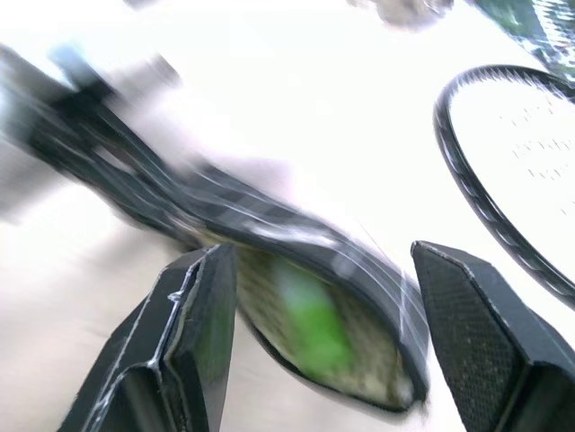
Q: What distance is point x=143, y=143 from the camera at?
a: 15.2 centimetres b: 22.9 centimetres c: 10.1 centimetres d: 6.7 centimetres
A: a
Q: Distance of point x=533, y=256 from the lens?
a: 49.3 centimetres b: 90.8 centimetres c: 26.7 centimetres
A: c
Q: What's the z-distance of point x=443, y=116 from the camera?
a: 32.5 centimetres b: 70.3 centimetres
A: a
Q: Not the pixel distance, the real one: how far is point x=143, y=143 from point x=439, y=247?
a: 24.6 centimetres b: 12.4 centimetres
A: b
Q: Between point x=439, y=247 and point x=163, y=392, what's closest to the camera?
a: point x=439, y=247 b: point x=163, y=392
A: b
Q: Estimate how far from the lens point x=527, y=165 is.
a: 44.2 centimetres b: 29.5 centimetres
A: b
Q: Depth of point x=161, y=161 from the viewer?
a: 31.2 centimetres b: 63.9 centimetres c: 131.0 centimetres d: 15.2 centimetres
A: d
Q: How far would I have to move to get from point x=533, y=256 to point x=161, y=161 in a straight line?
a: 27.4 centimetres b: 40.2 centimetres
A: a
